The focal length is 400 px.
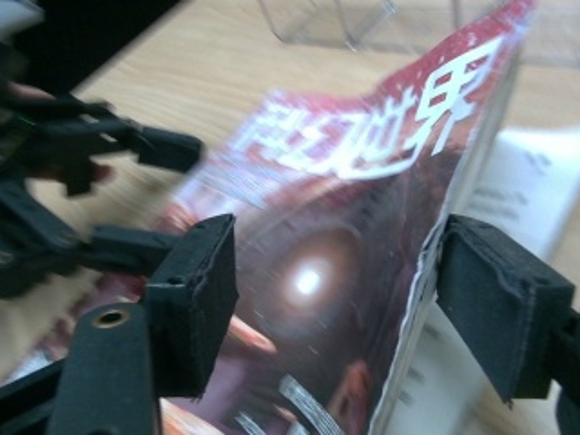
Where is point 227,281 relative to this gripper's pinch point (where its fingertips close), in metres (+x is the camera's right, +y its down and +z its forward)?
(-0.028, 0.009, -0.018)

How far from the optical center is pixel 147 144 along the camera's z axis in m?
0.237

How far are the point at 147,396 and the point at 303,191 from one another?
0.143 metres

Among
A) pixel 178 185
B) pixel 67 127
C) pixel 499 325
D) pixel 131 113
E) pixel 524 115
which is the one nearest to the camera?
pixel 499 325

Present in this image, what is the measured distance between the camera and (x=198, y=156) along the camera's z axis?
24.3 cm

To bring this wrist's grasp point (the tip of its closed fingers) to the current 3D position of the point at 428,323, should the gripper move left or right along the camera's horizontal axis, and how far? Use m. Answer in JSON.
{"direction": "right", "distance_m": 0.036}

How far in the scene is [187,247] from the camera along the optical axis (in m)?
0.087

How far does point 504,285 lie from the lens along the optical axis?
0.070m

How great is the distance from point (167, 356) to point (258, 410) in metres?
0.075

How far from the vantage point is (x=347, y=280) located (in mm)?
147

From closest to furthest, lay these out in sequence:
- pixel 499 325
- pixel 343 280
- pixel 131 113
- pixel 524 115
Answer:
pixel 499 325, pixel 343 280, pixel 524 115, pixel 131 113

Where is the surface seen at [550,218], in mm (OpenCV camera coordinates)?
(96, 0, 141)

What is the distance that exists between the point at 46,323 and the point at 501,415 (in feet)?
0.768

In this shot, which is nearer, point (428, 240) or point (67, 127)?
point (428, 240)

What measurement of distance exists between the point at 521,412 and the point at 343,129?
142mm

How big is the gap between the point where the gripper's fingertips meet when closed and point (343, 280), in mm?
41

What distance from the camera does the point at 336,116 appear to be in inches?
8.31

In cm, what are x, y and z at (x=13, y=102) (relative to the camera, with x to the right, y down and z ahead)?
(-14.2, -5.9, 20.6)

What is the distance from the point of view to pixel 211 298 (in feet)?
0.263

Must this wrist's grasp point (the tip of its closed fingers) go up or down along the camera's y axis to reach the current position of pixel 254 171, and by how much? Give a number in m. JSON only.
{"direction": "up", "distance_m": 0.032}

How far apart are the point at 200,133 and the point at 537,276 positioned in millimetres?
257

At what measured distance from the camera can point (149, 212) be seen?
254 mm

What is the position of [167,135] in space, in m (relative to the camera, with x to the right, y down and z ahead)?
(-0.073, -0.049, 0.238)

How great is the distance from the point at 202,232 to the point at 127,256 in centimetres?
9.4

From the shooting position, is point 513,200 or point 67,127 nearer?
point 513,200

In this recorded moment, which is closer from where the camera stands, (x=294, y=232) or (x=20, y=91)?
(x=294, y=232)

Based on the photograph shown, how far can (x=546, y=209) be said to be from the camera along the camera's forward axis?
0.470 ft
